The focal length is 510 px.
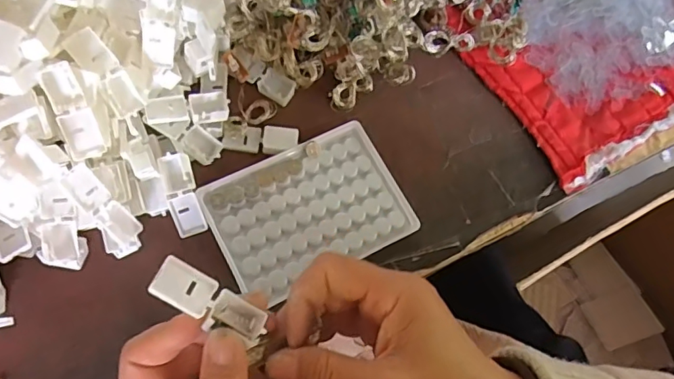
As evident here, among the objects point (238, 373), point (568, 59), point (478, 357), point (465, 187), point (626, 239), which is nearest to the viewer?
point (238, 373)

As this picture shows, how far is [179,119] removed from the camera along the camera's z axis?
1.156 ft

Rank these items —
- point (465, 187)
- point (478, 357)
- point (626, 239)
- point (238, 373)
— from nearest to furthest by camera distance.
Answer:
point (238, 373), point (478, 357), point (465, 187), point (626, 239)

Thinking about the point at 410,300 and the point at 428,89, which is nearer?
the point at 410,300

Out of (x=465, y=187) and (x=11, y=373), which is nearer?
(x=11, y=373)

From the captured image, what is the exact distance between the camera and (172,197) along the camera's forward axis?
34.4 cm

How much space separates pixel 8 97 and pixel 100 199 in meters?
0.075

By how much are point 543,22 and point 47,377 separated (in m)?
0.451

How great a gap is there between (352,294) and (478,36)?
0.873 ft

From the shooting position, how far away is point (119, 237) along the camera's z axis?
32.5 cm

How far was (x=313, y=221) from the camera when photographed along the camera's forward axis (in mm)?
357

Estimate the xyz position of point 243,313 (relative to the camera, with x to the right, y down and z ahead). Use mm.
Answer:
(-44, 59, 246)

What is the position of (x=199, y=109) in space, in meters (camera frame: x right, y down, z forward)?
(-0.097, -0.056, 0.362)

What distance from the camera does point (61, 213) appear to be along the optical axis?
0.314 m

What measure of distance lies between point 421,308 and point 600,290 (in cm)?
92.7

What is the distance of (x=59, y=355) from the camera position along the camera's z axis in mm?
316

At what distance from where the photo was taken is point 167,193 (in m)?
0.344

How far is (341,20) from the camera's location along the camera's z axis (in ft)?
1.244

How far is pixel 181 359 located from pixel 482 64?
0.314 meters

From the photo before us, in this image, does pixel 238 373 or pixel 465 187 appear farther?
pixel 465 187

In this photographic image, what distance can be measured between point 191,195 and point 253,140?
6.4cm

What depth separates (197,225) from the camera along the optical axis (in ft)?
1.129

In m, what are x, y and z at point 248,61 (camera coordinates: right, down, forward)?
(-0.066, -0.097, 0.387)
